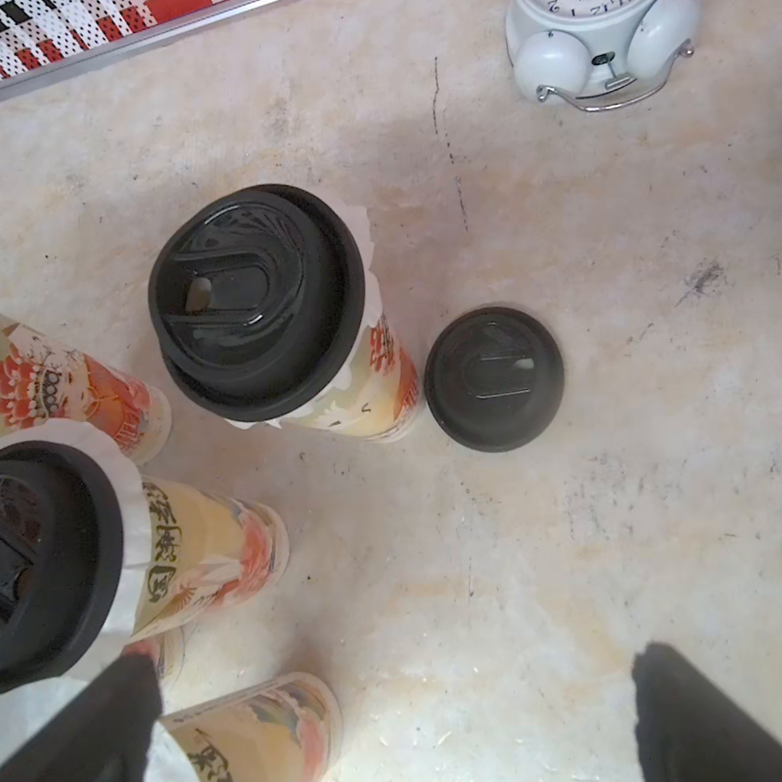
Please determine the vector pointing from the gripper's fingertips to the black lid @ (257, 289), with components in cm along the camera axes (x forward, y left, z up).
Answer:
(11.1, 5.1, 8.6)
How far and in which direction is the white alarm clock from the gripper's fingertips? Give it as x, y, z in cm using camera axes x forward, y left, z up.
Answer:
(24.3, -13.2, 27.0)
